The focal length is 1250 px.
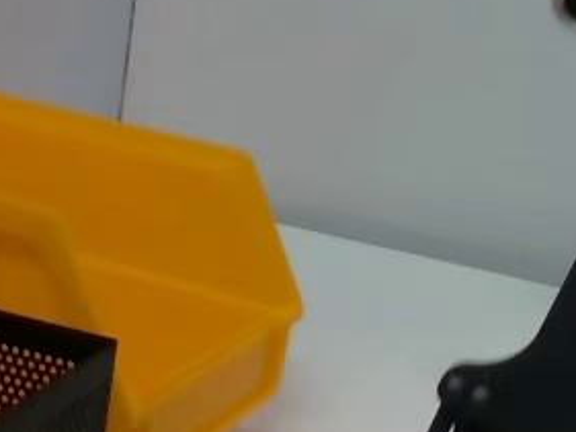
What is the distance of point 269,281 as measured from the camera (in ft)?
1.735

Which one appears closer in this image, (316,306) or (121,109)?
(316,306)

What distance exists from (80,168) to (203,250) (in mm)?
67

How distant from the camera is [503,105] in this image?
86.4 cm

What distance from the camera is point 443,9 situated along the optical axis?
2.827 ft

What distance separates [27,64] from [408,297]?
0.280 meters

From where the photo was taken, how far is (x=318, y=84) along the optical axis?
899 mm

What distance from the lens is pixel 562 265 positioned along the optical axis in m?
0.876

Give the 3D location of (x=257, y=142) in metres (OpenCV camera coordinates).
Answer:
(-0.023, -0.054, 0.922)

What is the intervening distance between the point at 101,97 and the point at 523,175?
0.307 metres

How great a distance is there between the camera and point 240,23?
90.5 cm

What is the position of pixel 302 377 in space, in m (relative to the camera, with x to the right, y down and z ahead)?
(0.007, 0.080, 0.627)

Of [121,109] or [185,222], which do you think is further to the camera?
[121,109]

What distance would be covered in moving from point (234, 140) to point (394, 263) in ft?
0.548

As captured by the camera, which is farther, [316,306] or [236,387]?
[316,306]

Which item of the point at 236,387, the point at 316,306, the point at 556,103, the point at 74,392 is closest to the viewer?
the point at 74,392

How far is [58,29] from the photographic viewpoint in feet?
2.713

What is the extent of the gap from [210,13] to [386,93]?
142 millimetres

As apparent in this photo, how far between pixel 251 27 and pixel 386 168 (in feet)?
0.466

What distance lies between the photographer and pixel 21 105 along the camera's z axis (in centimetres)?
56.5

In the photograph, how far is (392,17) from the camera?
87.3cm

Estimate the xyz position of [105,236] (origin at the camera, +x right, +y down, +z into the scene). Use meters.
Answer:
(-0.079, 0.009, 0.555)

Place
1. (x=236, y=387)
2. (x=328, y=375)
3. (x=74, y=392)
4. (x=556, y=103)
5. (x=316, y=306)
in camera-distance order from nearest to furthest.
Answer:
(x=74, y=392)
(x=236, y=387)
(x=328, y=375)
(x=316, y=306)
(x=556, y=103)
